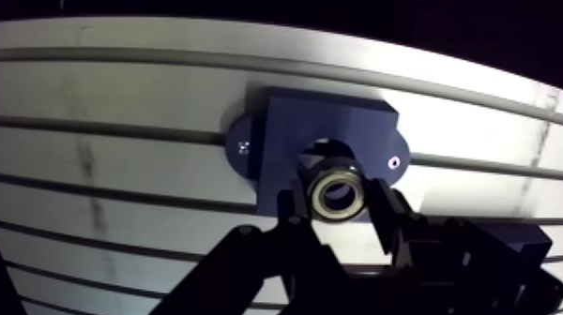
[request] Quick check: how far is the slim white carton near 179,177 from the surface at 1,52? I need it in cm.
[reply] This image doesn't seem to have a slim white carton in it.
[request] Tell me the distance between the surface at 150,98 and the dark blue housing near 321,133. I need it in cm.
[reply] 11 cm
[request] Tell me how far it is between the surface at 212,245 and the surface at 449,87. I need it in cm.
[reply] 20 cm
